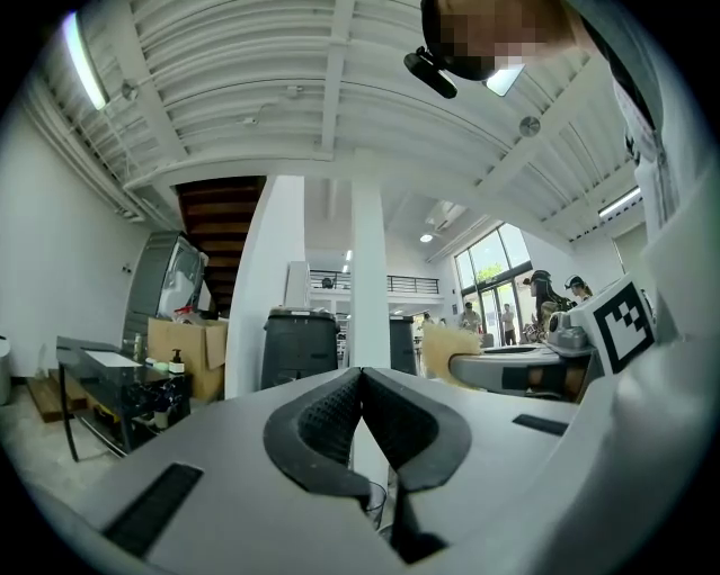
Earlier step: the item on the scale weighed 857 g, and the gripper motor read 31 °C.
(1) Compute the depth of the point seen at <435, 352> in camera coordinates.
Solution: 0.5 feet.
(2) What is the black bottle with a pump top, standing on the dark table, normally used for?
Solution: Dispensing liquid, such as soap
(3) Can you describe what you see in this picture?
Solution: Your closed black gripper fingers are in front of a bright, white-walled indoor space with a high beamed ceiling, a dark table holding bottles on the left, and several people on the right.
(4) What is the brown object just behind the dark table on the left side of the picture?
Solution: It is a cardboard box.
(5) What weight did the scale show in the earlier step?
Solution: The scale showed 857 g.
